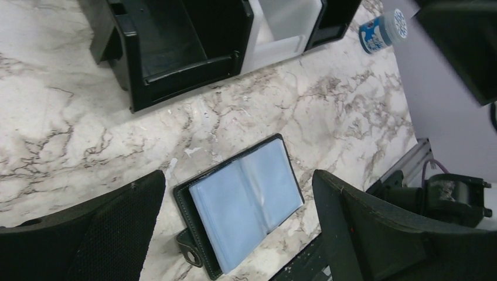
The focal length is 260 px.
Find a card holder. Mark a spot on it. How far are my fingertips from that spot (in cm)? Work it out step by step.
Where the fingertips would meet: at (238, 175), depth ≈ 14.9 cm
Card holder: at (252, 177), depth ≈ 29.4 cm
Forward = object depth - fingertip depth = 29.4 - 14.9 = 14.5 cm
Right of the fingertips ≈ 1.0 cm
Down from the fingertips ≈ 2.0 cm
Total distance = √(forward² + right² + down²) = √(14.5² + 1.0² + 2.0²) = 14.7 cm
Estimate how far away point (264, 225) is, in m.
0.29
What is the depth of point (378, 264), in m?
0.08
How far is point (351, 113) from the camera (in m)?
0.47
